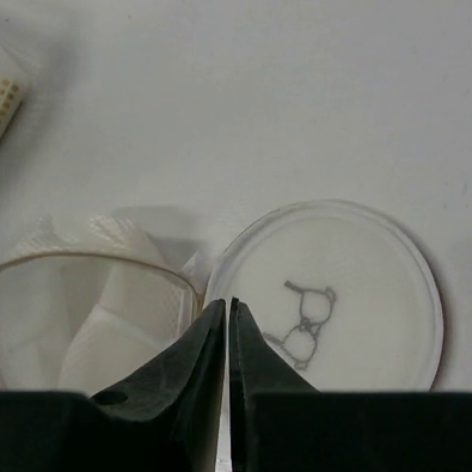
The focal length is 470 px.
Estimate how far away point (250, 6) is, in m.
0.389
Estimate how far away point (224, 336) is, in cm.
11.6
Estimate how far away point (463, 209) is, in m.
0.270
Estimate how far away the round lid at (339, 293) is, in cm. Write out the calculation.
Actual span ~ 15.2 cm
Edges: (254, 224), (435, 371)
Apparent span = sqrt((435 - 254)**2 + (371 - 224)**2) = 233 px
Depth = focal length * actual span / apparent span = 470 * 15.2 / 233 = 30.7 cm
